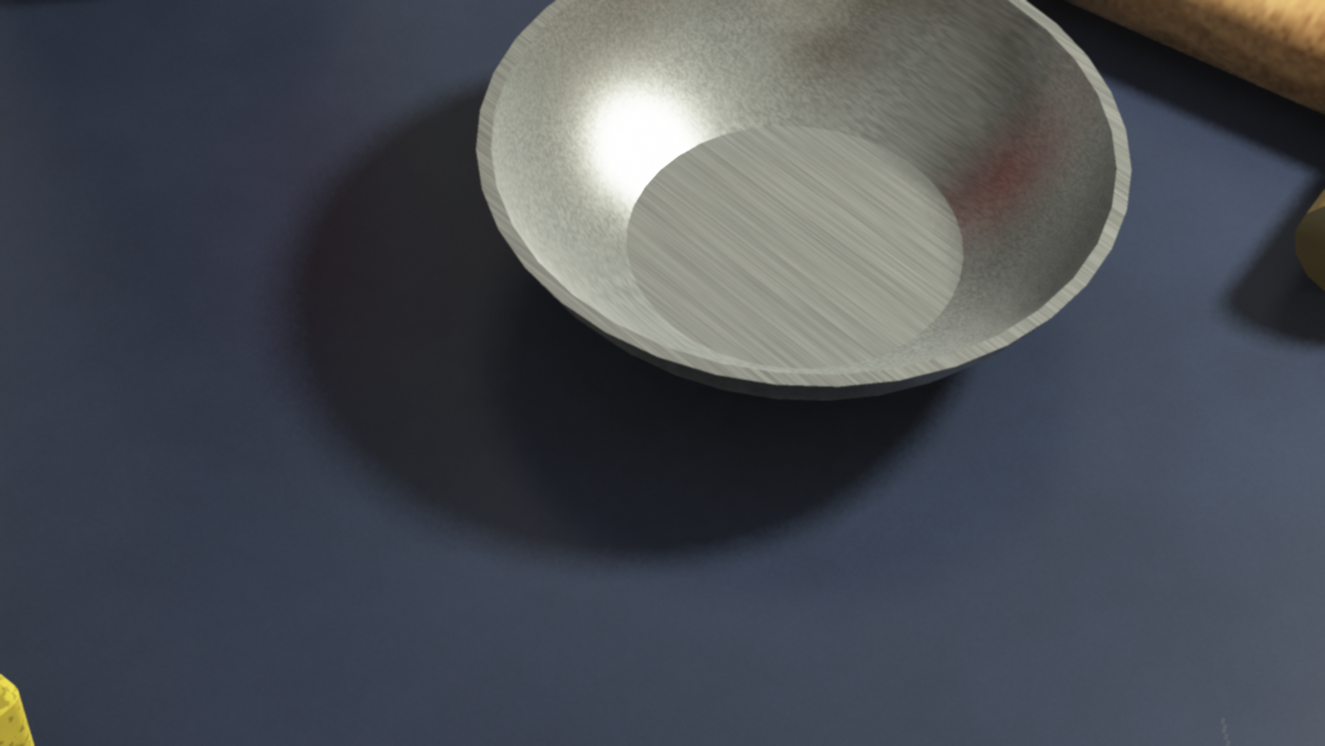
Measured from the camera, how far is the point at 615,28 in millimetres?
568

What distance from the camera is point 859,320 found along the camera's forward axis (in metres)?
0.541

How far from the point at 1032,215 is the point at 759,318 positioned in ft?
0.205

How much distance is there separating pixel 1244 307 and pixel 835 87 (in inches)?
4.04

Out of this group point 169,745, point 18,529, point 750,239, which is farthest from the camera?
point 750,239

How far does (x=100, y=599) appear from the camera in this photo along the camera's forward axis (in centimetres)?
49.5

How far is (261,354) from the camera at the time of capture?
53.7 centimetres

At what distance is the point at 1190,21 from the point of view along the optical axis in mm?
587

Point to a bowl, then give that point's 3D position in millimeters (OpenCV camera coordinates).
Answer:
(804, 182), at (31, -42, 568)

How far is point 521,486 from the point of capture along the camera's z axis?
1.691 feet

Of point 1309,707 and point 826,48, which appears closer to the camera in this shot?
point 1309,707

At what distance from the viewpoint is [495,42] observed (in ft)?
1.975

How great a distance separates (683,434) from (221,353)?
0.320 feet

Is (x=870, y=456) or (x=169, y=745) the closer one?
(x=169, y=745)

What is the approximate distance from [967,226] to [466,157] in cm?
11.2

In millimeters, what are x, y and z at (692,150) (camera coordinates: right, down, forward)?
(7, -49, 574)

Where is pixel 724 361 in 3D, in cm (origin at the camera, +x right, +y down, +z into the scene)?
(1.3, -0.2, 53.0)

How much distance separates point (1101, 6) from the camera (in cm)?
60.0
